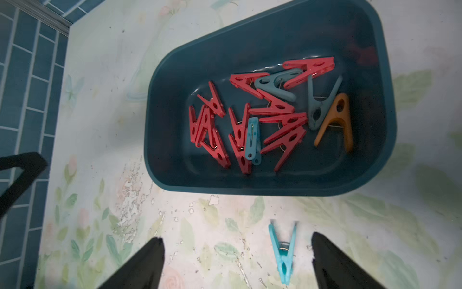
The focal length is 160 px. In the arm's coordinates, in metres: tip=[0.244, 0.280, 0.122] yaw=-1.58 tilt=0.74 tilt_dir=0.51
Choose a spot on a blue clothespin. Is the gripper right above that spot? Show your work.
Blue clothespin: pixel (283, 253)
Spot straight below the gripper: (273, 209)
Gap right in the picture ≈ 0.011 m
Gap up in the picture ≈ -0.043 m
Picture right, in the arm's axes = (cos(yaw), sin(yaw)) = (cos(-1.58), sin(-1.58)) = (-0.009, -1.000)
Picture up, in the arm's axes = (-sin(yaw), cos(yaw)) = (1.000, -0.009)
Move = gap right · picture right + gap up · picture up = 0.011 · (-0.009, -1.000) + (-0.043) · (1.000, -0.009) = (-0.043, -0.011) m
New position = tip + move = (0.244, 0.280) + (-0.043, -0.011) = (0.201, 0.269) m
Distance to move = √((-0.043)² + (-0.011)²) = 0.044 m
Lined up (within 0.02 m)? 0.044 ≥ 0.02, so no
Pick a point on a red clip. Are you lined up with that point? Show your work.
Red clip: pixel (315, 66)
Spot straight below the gripper: (273, 209)
Gap right in the picture ≈ 0.057 m
Gap up in the picture ≈ 0.155 m
Picture right, in the arm's axes = (cos(yaw), sin(yaw)) = (cos(-1.58), sin(-1.58)) = (-0.009, -1.000)
Picture up, in the arm's axes = (-sin(yaw), cos(yaw)) = (1.000, -0.009)
Move = gap right · picture right + gap up · picture up = 0.057 · (-0.009, -1.000) + 0.155 · (1.000, -0.009) = (0.154, -0.058) m
New position = tip + move = (0.244, 0.280) + (0.154, -0.058) = (0.398, 0.222) m
Distance to move = √(0.154² + (-0.058)²) = 0.165 m
Lined up (within 0.02 m)? 0.165 ≥ 0.02, so no
